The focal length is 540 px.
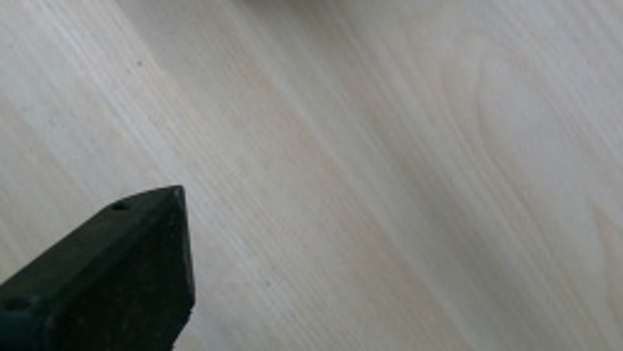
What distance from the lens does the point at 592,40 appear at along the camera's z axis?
0.614 feet

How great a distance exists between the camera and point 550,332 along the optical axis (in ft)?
0.640

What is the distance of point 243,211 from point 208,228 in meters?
0.014

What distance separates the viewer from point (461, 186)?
0.195 m

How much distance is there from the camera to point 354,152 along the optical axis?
199 millimetres

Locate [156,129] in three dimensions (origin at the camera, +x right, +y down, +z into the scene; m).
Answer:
(-0.055, -0.017, 0.207)

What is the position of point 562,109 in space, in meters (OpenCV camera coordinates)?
(0.094, -0.025, 0.190)

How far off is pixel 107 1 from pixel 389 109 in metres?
0.109

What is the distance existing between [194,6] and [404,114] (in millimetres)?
86

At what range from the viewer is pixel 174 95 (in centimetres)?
20.5

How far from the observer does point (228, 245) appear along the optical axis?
0.675ft

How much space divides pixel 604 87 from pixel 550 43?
0.027m

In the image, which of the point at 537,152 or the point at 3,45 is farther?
the point at 3,45

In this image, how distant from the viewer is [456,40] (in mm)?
193

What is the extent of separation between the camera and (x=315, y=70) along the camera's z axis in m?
0.199

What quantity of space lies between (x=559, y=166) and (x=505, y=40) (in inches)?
2.03

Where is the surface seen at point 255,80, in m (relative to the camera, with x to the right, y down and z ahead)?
(-0.019, -0.035, 0.201)

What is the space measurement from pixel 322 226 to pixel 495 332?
0.077m

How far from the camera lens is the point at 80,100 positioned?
210 mm
